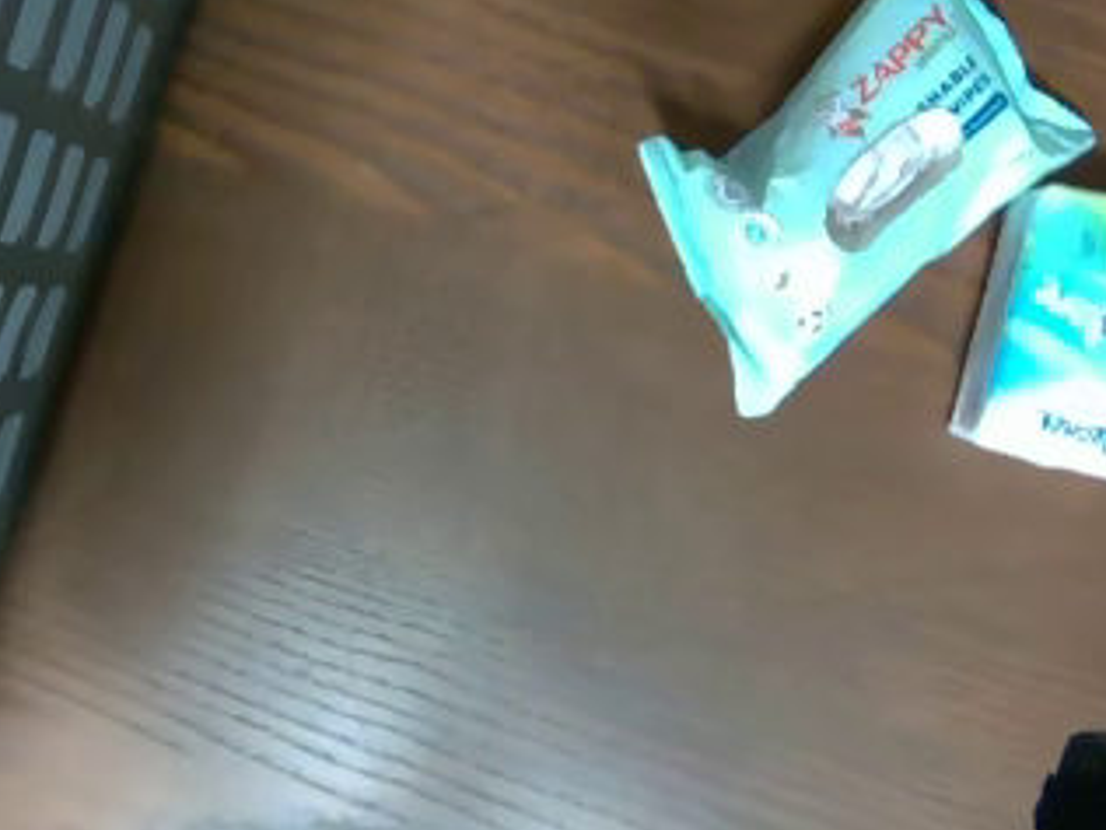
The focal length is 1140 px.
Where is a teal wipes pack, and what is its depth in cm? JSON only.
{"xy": [915, 134], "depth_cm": 29.6}
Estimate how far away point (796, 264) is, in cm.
30.0
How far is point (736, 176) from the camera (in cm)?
30.0
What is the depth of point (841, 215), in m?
0.296
